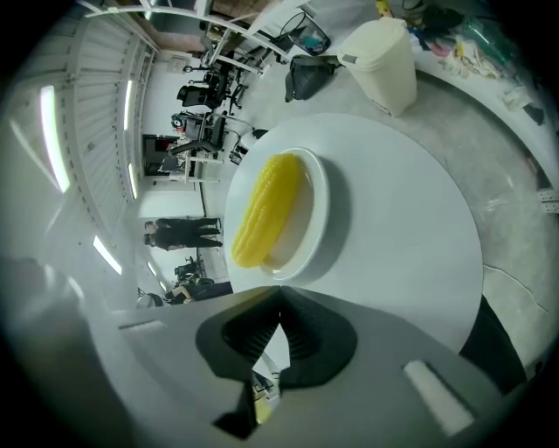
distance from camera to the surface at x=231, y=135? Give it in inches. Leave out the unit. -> 80
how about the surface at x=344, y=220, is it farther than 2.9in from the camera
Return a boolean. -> True
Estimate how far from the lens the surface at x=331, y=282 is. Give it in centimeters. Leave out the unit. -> 12
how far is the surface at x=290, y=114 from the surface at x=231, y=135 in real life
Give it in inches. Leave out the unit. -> 63
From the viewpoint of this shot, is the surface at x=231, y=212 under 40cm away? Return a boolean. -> True
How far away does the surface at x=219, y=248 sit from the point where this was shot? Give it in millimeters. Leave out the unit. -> 2936
